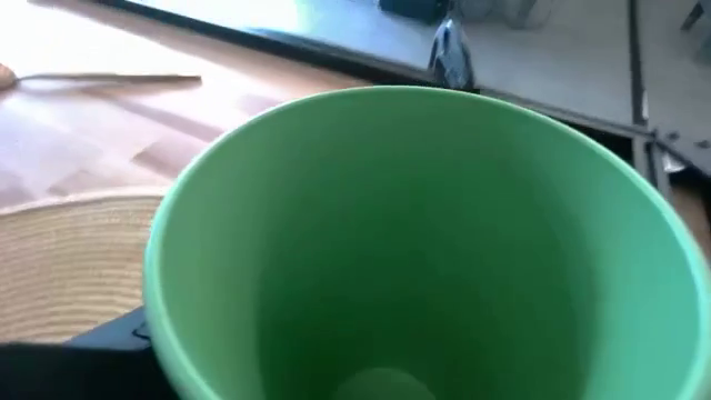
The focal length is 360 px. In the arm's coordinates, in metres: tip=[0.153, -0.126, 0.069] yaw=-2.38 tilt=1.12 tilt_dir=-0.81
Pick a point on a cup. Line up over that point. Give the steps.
Cup: at (422, 245)
Spot straight below the gripper: (395, 276)
Gap right in the image ≈ 0.007 m
Gap up in the image ≈ 0.004 m
Image right, in the arm's axes = (cos(yaw), sin(yaw)) = (cos(-2.38), sin(-2.38)) = (-0.724, -0.690)
Image up, in the arm's axes = (-sin(yaw), cos(yaw)) = (0.690, -0.724)
Move = gap right × image right + gap up × image up = 0.007 × (-0.724, -0.690) + 0.004 × (0.690, -0.724) = (-0.002, -0.008) m
Target = tip + move = (0.153, -0.126) + (-0.002, -0.008) = (0.151, -0.134) m
Length of the move = √((-0.002)² + (-0.008)²) = 0.008 m
Already lined up (within 0.02 m)? 0.008 < 0.02, so yes
